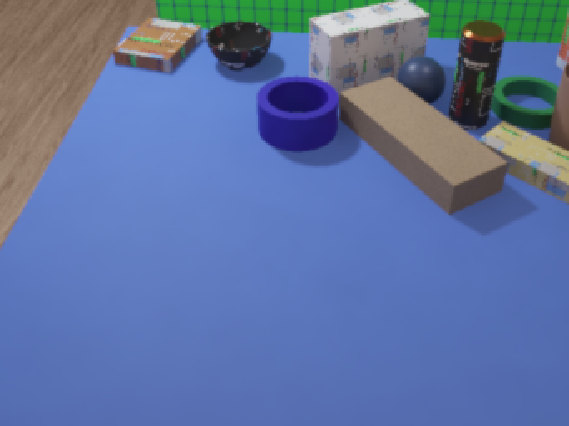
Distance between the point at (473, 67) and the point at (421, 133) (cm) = 10.9
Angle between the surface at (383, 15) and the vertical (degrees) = 89
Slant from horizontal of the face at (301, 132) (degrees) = 90
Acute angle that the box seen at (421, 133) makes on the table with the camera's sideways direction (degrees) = 60
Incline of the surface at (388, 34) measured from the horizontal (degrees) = 89
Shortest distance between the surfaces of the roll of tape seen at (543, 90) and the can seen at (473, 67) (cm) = 1.6
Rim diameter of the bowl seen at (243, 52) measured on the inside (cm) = 8.9
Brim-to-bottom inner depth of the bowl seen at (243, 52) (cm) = 3.6
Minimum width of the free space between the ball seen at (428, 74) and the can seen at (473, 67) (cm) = 1.6
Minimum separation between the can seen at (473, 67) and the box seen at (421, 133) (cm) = 4.0
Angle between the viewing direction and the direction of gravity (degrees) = 49
